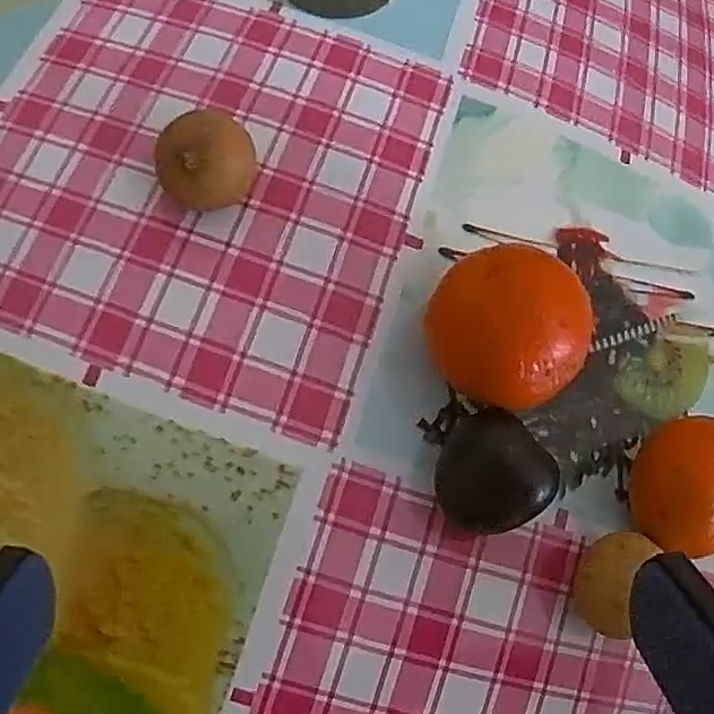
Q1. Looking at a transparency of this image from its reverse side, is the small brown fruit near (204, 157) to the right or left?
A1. right

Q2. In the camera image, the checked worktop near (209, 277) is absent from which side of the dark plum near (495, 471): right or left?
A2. right

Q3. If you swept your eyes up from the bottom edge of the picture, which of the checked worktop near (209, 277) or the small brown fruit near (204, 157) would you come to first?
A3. the checked worktop

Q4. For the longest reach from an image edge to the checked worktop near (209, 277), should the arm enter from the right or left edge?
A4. right

